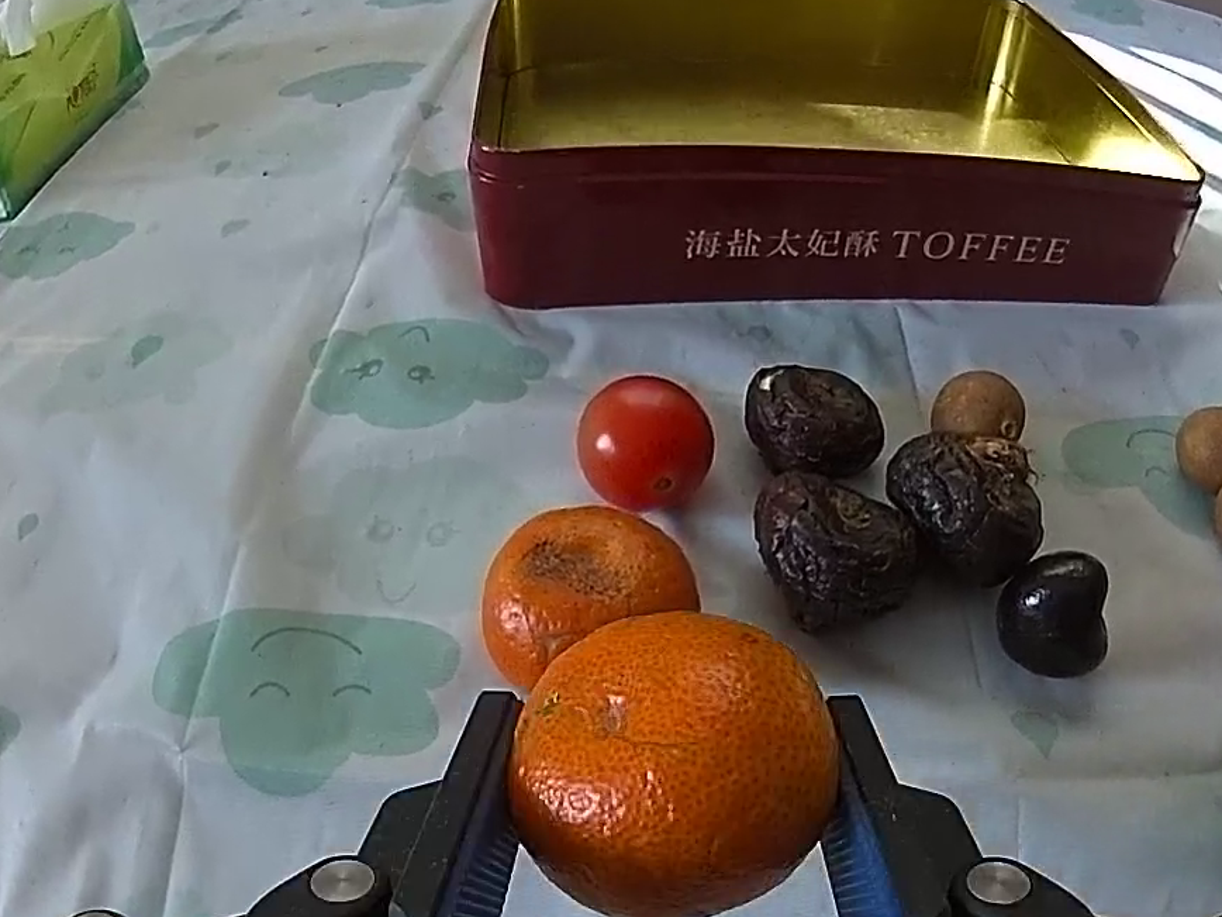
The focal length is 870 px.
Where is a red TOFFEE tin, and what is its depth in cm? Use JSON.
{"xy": [1010, 195], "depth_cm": 23.0}
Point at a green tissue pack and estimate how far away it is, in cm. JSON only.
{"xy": [55, 54], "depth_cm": 29.6}
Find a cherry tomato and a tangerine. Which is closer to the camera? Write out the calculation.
Cherry tomato: pixel (642, 435), depth ≈ 18.7 cm
Tangerine: pixel (673, 779), depth ≈ 9.0 cm
Depths: 9.0 < 18.7
Closer to the camera: tangerine
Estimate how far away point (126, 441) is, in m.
0.21
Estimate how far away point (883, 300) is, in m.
0.26
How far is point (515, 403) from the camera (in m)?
0.22
